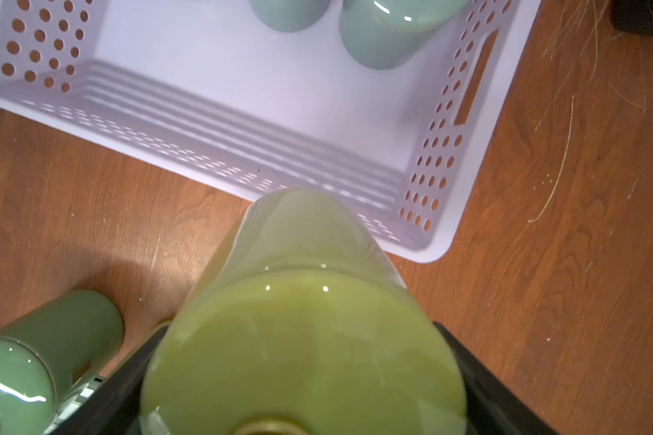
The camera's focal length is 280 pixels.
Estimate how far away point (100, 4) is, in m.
0.25
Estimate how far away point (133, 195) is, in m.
0.27
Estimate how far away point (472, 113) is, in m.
0.19
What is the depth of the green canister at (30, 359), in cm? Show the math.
Real size ≈ 6.8 cm
Edge pixels: (10, 323), (57, 407)
Size in pixels = √((57 - 10)² + (407 - 323)²) = 96 px
Depth = focal length × real size / size in pixels = 280 × 6.8 / 96 = 19.8 cm
